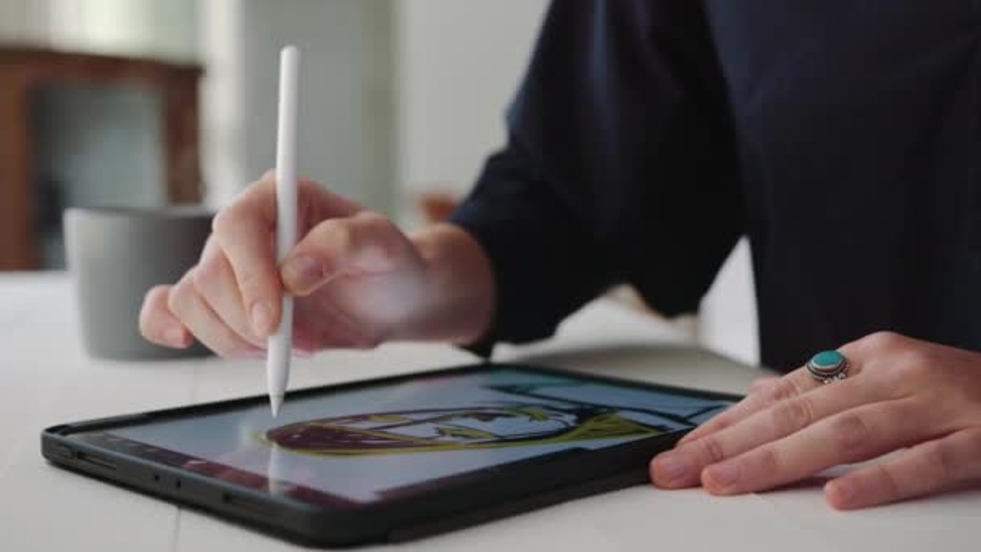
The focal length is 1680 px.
The actual distance between the gray mug located at (129, 271) and the white stylus located at (286, 217) is close to twenty-six centimetres.
A gripper closing on the gray mug located at (129, 271) needs an opening of about nine centimetres.
Lengthwise, the white stylus located at (286, 217) comes in at around seventeen centimetres.
Given the black tablet located at (391, 451) and the gray mug located at (129, 271), the farther one from the lens is the gray mug.
The white stylus located at (286, 217) sits seventy-seven centimetres from the camera.
The real width of the white stylus located at (286, 217) is roughly one centimetre.
